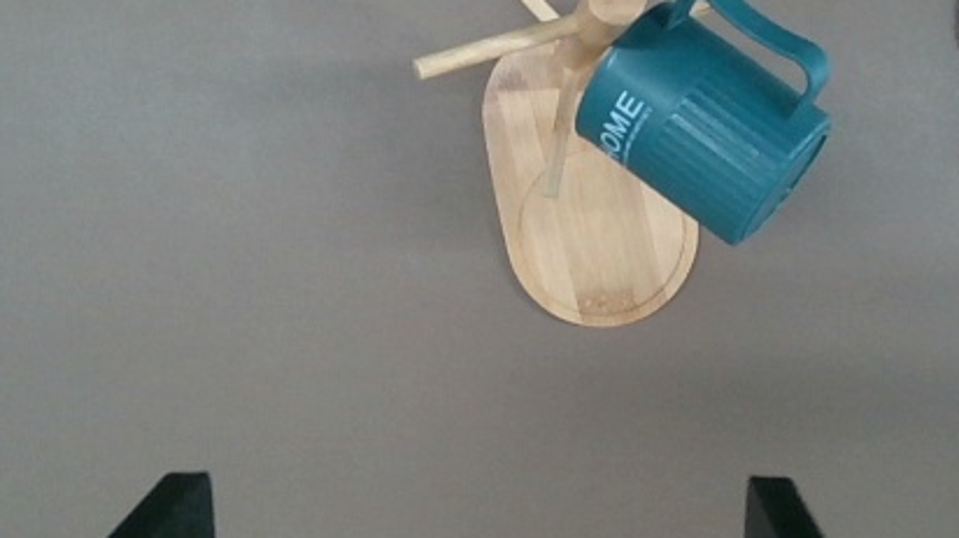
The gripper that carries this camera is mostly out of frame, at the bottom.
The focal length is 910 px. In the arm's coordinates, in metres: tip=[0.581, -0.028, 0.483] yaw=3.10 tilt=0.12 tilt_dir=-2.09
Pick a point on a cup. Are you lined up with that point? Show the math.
Cup: pixel (704, 115)
Going straight down, the gripper lands at: (486, 289)
Gap right in the image ≈ 0.100 m
Gap up in the image ≈ 0.098 m
Image right, in the arm's axes = (cos(yaw), sin(yaw)) = (cos(3.10), sin(3.10)) = (-0.999, 0.042)
Image up, in the arm's axes = (-sin(yaw), cos(yaw)) = (-0.042, -0.999)
Move = gap right × image right + gap up × image up = 0.100 × (-0.999, 0.042) + 0.098 × (-0.042, -0.999) = (-0.104, -0.094) m
Goal = tip + move = (0.581, -0.028) + (-0.104, -0.094) = (0.477, -0.122) m
Length of the move = √((-0.104)² + (-0.094)²) = 0.140 m
Lined up (within 0.02 m)? 0.140 ≥ 0.02, so no
